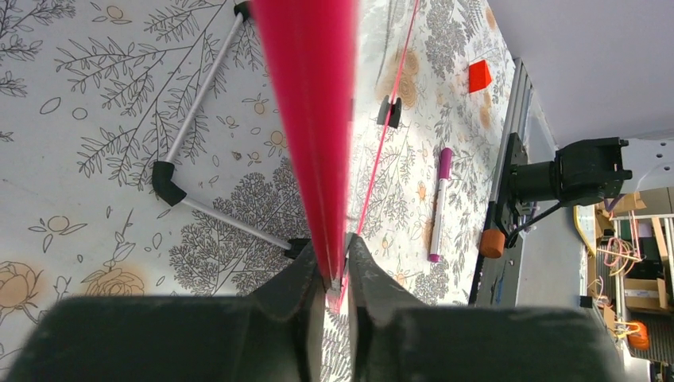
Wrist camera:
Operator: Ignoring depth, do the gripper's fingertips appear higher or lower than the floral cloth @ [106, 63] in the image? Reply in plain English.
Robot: The gripper's fingertips are lower in the image.
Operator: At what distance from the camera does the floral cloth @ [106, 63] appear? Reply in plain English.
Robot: The camera is 180 mm from the floral cloth.
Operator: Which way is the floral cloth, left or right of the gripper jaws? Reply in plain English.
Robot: Left, that's it.
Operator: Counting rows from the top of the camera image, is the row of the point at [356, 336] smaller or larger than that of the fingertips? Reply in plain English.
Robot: The row number is larger for the point at [356, 336].
